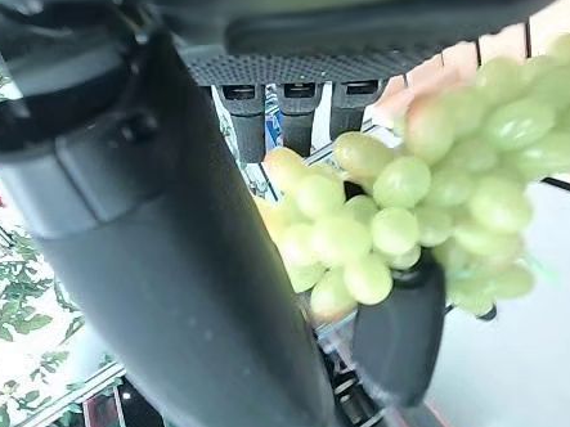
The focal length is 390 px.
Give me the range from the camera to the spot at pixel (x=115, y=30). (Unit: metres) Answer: roughly 0.050 m
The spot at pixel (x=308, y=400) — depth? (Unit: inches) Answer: roughly 3.7 in
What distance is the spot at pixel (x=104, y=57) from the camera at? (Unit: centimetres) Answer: roughly 5.0 cm
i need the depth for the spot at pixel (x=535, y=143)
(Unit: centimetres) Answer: roughly 17.8 cm
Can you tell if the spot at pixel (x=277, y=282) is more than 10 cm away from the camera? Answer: no
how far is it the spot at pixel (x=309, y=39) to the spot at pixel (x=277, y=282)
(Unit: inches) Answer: roughly 1.9 in
